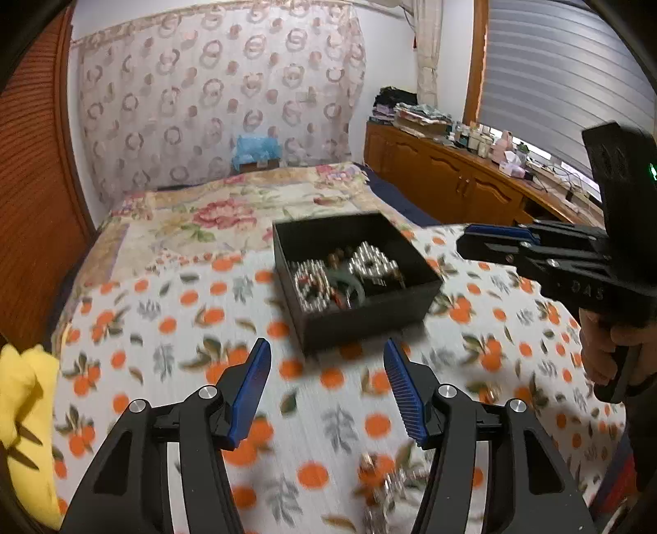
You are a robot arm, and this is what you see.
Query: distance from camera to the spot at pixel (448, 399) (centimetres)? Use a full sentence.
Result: Seen from the camera, the spot at pixel (448, 399) lies at a depth of 6.9cm.
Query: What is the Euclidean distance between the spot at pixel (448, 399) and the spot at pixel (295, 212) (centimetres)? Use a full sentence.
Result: The spot at pixel (448, 399) and the spot at pixel (295, 212) sit about 97.0cm from each other.
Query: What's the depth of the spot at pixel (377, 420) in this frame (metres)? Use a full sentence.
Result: The depth of the spot at pixel (377, 420) is 0.169m.
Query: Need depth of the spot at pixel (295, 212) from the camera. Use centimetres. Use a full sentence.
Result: Relative to the camera, the spot at pixel (295, 212) sits at a depth of 97.4cm.
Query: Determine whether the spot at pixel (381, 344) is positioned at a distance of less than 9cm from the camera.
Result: No.
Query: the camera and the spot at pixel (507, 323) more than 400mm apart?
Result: No.
